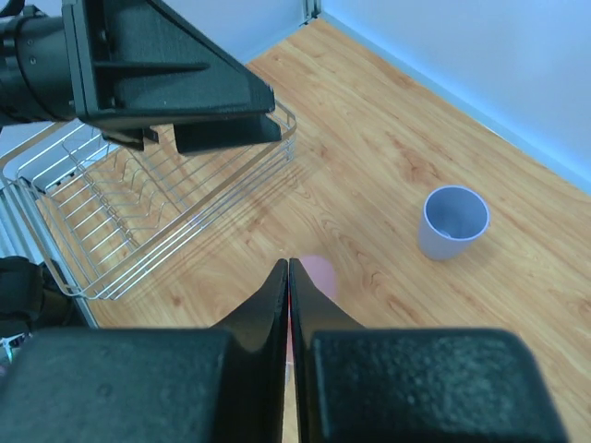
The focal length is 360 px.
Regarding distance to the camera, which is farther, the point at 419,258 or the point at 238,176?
the point at 238,176

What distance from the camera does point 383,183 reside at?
1.956 feet

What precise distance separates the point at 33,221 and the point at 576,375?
86.6 cm

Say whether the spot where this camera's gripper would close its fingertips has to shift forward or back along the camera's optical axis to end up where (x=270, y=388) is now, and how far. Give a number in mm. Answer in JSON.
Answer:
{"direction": "back", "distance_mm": 95}

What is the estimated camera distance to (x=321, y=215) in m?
0.584

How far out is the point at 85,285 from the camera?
57.6cm

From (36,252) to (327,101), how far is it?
1.933ft

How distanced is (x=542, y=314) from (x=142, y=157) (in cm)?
70.3

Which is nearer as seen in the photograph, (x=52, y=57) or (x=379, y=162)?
(x=52, y=57)

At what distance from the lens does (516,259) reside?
0.514 m

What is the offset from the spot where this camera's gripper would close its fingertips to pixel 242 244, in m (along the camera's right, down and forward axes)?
(-0.078, 0.019, 0.428)

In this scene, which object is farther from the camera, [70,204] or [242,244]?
[70,204]

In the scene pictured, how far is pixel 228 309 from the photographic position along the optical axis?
53.2 centimetres

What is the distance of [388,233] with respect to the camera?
55.6 cm

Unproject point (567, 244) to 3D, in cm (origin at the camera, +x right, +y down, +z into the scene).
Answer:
(40.2, 3.5, 51.5)

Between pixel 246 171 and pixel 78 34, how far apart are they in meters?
0.489

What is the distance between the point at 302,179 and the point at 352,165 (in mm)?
89

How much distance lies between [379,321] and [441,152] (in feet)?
1.018

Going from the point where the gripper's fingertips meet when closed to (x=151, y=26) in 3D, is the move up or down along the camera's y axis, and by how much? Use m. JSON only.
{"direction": "up", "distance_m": 0.111}

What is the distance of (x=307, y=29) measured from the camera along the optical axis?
31.19 inches

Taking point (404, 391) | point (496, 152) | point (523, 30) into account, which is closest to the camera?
point (404, 391)

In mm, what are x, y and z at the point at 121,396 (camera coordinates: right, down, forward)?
(-14, 15, 30)

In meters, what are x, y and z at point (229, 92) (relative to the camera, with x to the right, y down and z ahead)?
(-0.029, -0.060, 0.169)

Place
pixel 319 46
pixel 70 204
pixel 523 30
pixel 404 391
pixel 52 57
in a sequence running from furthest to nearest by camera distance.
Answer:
pixel 319 46 → pixel 70 204 → pixel 523 30 → pixel 52 57 → pixel 404 391

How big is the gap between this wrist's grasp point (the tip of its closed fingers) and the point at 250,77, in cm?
9.2

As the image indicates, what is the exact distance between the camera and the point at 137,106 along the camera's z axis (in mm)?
165

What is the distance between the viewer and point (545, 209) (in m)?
0.542
